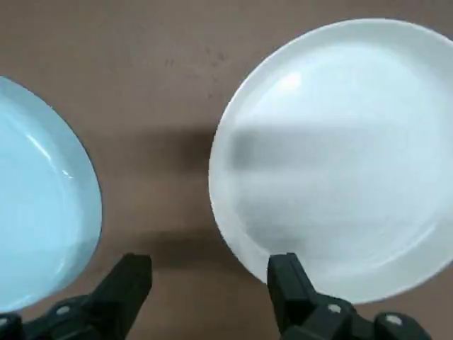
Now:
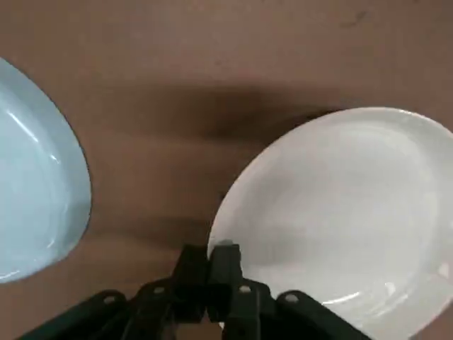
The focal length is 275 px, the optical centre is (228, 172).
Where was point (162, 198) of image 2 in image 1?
[172, 195]
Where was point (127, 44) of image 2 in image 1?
[123, 49]
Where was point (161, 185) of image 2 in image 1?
[170, 182]
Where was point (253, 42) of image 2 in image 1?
[239, 29]
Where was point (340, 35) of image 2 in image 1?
[317, 10]
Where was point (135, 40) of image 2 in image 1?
[130, 43]
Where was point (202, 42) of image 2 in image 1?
[192, 36]
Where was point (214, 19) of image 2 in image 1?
[200, 14]
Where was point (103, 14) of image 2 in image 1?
[99, 25]
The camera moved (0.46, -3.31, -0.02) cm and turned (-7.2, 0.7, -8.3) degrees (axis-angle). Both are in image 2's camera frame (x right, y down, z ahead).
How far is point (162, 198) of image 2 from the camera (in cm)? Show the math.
In image 1: (172, 195)
Lens distortion: small
With the camera's turn undone = (172, 195) rotated by (7.2, -0.7, 8.3) degrees = (168, 152)
Disparity in y = 152 − 198 = -46 px
Pixels from centre = 152 − 172 = -20 px
Depth = (focal length × move down − pixels from centre × move ahead) ÷ disparity = (275 × (-3.31) − (-20) × (-0.02)) ÷ (-46) = (-910.25 − 0.4) ÷ (-46) = -910.65 ÷ (-46) = 19.8 cm
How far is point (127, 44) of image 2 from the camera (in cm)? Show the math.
In image 1: (123, 49)
Lens distortion: small
With the camera's turn undone = (123, 49) rotated by (7.2, -0.7, 8.3) degrees = (134, -11)
Disparity in y = -11 − 44 = -55 px
Pixels from centre = -11 − 172 = -183 px
Depth = (focal length × move down − pixels from centre × move ahead) ÷ disparity = (275 × (-3.31) − (-183) × (-0.02)) ÷ (-55) = (-910.25 − 3.66) ÷ (-55) = -913.91 ÷ (-55) = 16.6 cm
